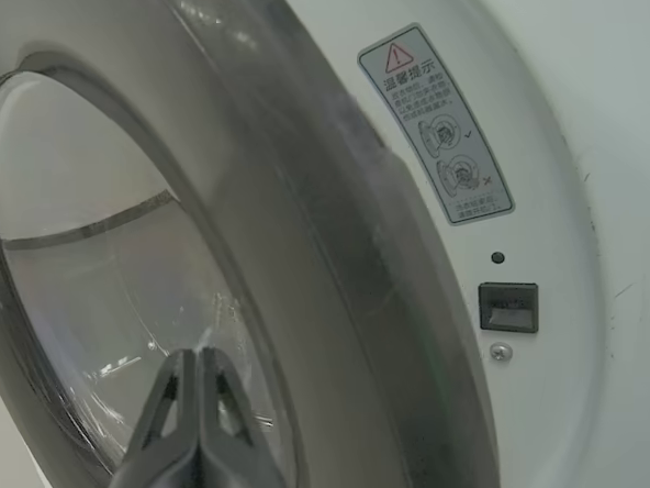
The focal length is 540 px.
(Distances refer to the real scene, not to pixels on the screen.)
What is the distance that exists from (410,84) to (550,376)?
14.1 cm

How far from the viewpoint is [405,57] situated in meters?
0.241

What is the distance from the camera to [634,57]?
197 mm

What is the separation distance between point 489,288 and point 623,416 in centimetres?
7.0

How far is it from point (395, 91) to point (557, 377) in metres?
0.142

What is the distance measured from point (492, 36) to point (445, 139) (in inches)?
1.67

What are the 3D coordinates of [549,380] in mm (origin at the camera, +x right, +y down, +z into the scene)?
(96, 61, 264)

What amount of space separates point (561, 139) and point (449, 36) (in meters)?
0.056

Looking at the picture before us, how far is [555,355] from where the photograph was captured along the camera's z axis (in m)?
0.260

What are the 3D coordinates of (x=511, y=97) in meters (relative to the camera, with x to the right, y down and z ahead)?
(0.067, -0.054, 0.229)

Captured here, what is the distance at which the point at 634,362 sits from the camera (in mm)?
235

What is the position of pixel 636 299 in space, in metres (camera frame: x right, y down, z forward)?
(0.109, 0.021, 0.225)

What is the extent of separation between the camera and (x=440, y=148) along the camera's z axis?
0.250m

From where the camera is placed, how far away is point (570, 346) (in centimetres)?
25.5

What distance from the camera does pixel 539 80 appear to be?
21.7cm

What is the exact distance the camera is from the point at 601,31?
7.82 inches

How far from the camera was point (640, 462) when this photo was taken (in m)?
0.243
